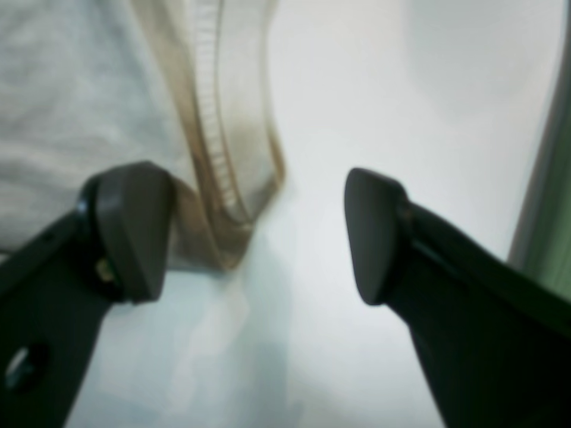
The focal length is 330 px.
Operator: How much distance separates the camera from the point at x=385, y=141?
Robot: The depth is 167 millimeters.
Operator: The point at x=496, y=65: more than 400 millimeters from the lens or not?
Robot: No
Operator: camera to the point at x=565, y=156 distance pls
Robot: The depth is 183 millimeters.
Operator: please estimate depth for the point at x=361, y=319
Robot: Approximately 178 millimeters.
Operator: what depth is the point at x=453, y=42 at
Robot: About 167 millimeters from the camera.
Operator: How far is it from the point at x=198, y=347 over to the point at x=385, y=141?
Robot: Roughly 141 millimeters.
